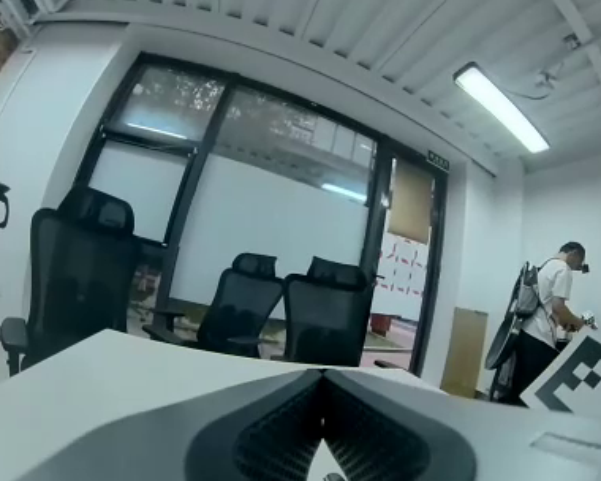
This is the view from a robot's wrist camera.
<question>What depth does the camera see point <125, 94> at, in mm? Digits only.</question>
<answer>1630</answer>
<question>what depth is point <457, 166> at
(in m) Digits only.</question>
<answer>2.315</answer>
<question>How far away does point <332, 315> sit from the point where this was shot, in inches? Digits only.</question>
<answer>47.2</answer>
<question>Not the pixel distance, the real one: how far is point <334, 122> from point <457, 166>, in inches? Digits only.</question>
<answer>58.3</answer>
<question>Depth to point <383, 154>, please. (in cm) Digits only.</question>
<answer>225.9</answer>
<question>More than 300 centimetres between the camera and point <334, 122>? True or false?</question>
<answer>false</answer>
